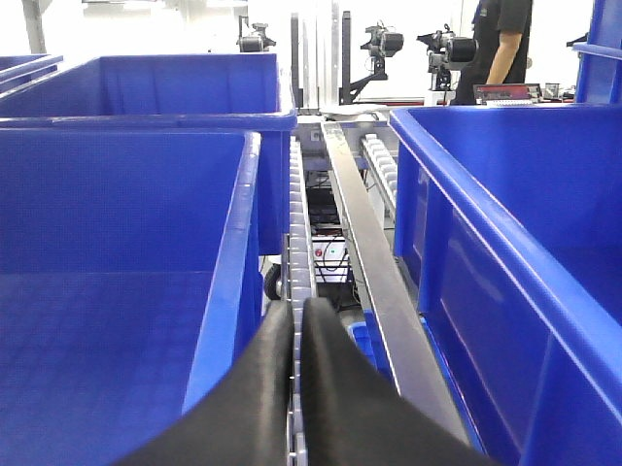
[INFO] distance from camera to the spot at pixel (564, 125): 503 millimeters
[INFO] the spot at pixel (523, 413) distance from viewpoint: 267 millimeters
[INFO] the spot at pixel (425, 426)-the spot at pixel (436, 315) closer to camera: The spot at pixel (425, 426)
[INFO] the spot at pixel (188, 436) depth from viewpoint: 63 millimeters
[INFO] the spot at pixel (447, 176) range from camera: 332 millimeters
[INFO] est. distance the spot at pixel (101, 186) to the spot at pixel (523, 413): 405 millimeters
